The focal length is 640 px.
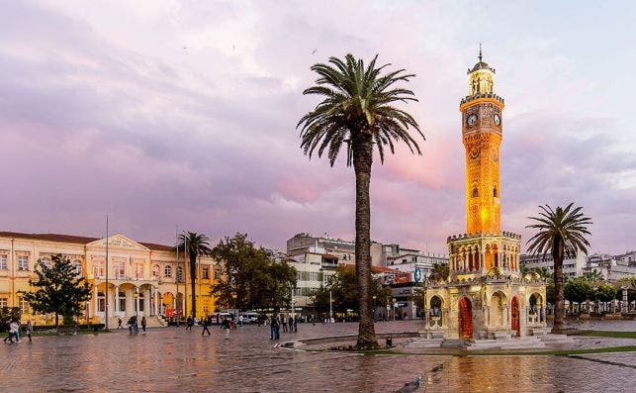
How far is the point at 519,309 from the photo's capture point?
4478 centimetres

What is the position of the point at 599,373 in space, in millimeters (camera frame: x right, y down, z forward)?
(9789, 6148, 22156)

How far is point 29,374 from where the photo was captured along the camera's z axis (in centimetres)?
2562

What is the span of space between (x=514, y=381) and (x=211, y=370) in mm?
12220

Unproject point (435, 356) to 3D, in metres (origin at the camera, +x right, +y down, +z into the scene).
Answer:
(5.97, 8.12, 32.34)

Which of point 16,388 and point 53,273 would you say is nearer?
point 16,388

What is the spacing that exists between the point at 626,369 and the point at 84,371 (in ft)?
69.7

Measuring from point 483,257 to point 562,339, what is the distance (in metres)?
8.45

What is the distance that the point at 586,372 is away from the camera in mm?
22625

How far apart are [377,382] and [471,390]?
11.8ft

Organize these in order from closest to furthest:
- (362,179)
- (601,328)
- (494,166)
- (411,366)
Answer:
(411,366) < (362,179) < (494,166) < (601,328)

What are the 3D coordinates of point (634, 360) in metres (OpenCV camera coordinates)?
(13.05, 6.77, 26.30)

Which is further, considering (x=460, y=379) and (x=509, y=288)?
(x=509, y=288)

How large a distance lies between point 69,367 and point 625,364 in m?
23.4

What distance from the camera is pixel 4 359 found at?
33.0 metres

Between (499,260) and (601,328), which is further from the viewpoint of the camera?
(601,328)

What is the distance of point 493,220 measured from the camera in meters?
46.5

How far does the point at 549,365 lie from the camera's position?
84.2 ft

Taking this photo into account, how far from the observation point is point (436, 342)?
44000 mm

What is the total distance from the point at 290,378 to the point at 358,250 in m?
16.9

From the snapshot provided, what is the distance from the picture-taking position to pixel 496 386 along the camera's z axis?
19.6 m

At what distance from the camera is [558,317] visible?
57625 mm

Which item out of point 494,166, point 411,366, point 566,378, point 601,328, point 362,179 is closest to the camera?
point 566,378
